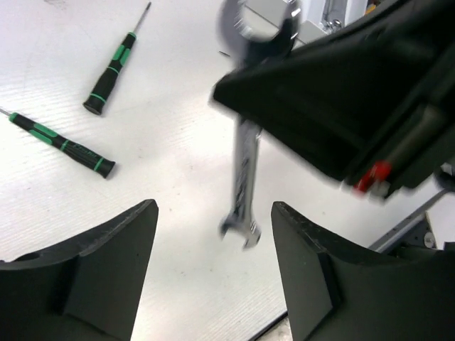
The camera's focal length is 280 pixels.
### Does a tool sliding straight from the wrench at pixel 252,51 to the screwdriver at pixel 97,99 move toward the image's left edge?
[A] yes
[B] no
A

### Once the image is turned upside down by a half-turn rotation, is the wrench at pixel 252,51 on the left or right of the screwdriver at pixel 97,99?
[A] right
[B] left
B

### If depth is the z coordinate along the optical axis, pointing away from the lens, is the depth of the wrench at pixel 252,51 higher than that of the screwdriver at pixel 97,99?
[A] no
[B] yes
A

